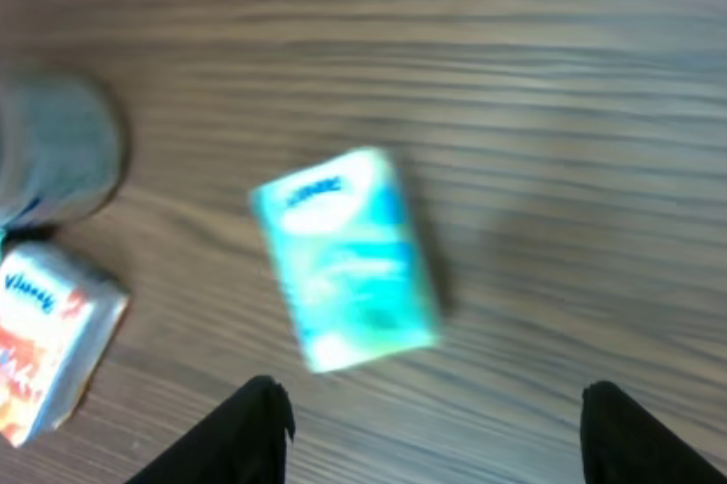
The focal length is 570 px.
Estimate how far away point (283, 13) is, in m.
0.230
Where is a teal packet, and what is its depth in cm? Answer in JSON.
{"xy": [331, 210], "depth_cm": 19.9}
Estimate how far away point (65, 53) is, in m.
0.256
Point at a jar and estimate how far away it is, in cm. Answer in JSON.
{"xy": [7, 131], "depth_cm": 19.6}
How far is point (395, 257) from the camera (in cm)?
19.6
